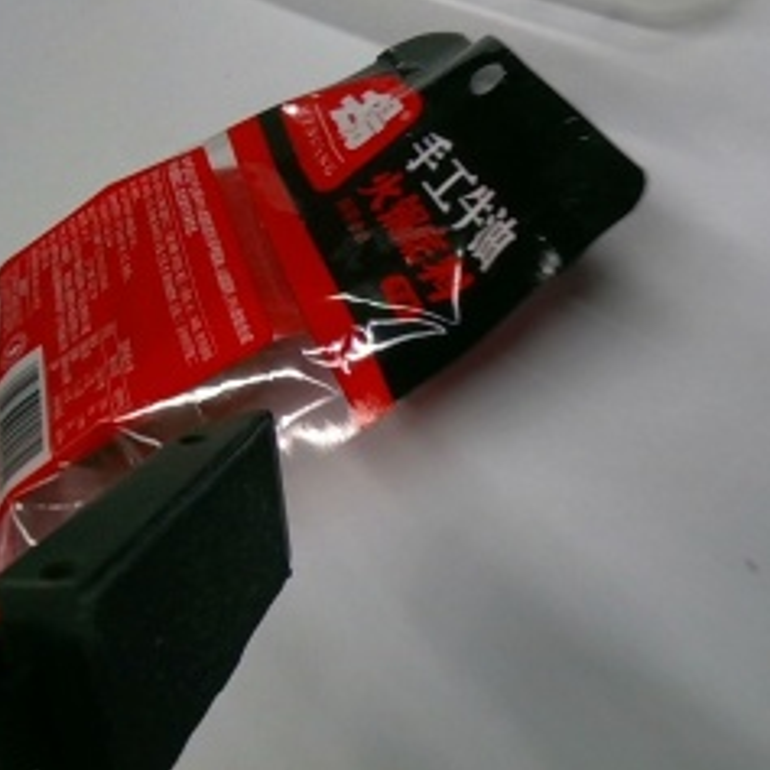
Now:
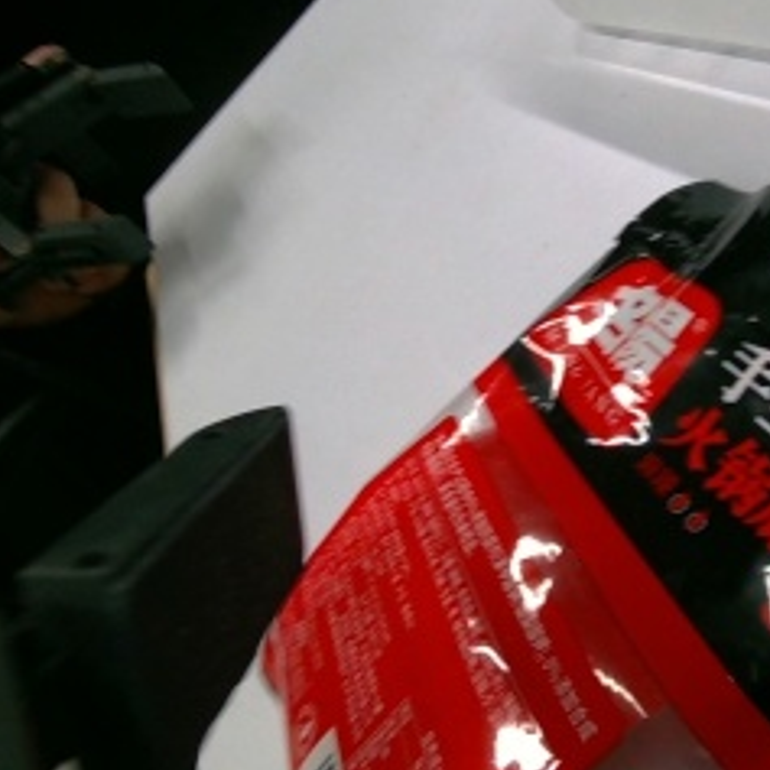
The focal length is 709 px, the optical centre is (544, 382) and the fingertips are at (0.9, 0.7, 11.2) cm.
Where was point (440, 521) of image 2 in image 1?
[170, 212]
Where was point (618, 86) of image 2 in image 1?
out of view
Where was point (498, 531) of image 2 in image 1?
[216, 224]
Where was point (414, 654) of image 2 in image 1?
[125, 295]
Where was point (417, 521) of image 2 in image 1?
[151, 211]
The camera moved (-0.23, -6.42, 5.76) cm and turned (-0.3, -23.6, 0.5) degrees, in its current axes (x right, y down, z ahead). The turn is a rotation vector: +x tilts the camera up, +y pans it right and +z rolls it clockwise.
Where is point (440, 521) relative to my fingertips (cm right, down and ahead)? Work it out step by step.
In image 1: (170, 212)
Lens distortion: small
With the camera's turn undone = (170, 212) rotated by (0.3, 23.6, -0.5) degrees = (490, 229)
Disparity in y = 229 - 521 = -292 px
Pixels from centre = 229 - 382 = -153 px
Depth = (focal length · move down - pixels from centre · move ahead) / disparity = (709 · (-6.42) - (-153) · 5.76) / (-292) = (-4551.78 - (-881.28)) / (-292) = -3670.5 / (-292) = 12.6 cm
Right of the camera = (x - centre x) · depth / focal length = (440 - 544) · 12.6 / 709 = -1.8 cm
Down from the camera = (y - centre y) · depth / focal length = (521 - 382) · 12.6 / 709 = 2.5 cm
From the fingertips = (right, down, depth) - fingertips = (-1.8, 2.5, 12.6) - (0.9, 0.7, 11.2) = (-2.7, 1.8, 1.4) cm
Is that point where the fingertips would close? no
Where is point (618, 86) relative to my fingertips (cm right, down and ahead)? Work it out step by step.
In image 1: out of view, so can't triangulate
Depth by eye ≈ 20.4 cm
Right of the camera = (x - centre x) · depth / focal length = (618 - 544) · 20.4 / 709 = 2.1 cm
Down from the camera = (y - centre y) · depth / focal length = (86 - 382) · 20.4 / 709 = -8.5 cm
From the fingertips = (right, down, depth) - fingertips = (2.1, -8.5, 20.4) - (0.9, 0.7, 11.2) = (1.2, -9.2, 9.2) cm
Is that point where the fingertips would close? no
